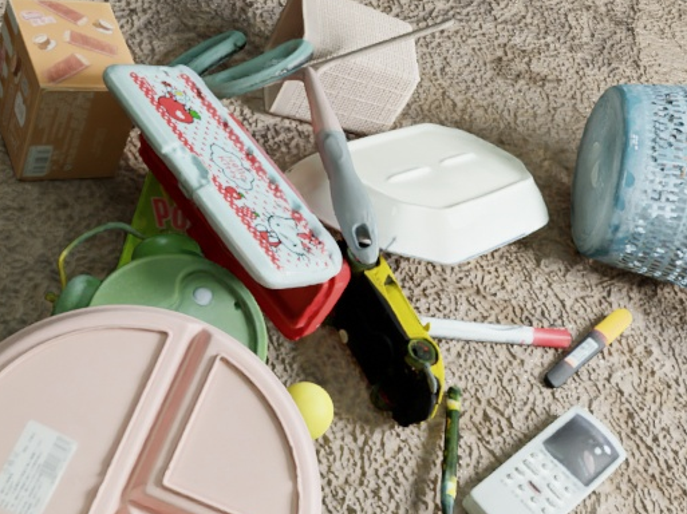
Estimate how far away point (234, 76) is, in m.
0.976
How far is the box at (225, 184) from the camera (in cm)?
83.2
